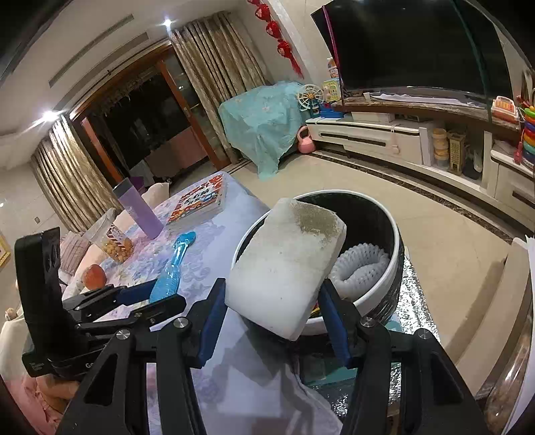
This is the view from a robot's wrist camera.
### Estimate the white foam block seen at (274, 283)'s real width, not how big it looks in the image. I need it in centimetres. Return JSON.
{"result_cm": 4.8}

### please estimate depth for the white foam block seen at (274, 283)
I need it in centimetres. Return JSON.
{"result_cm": 11.0}

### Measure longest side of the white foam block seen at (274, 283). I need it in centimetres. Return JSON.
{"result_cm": 7.8}

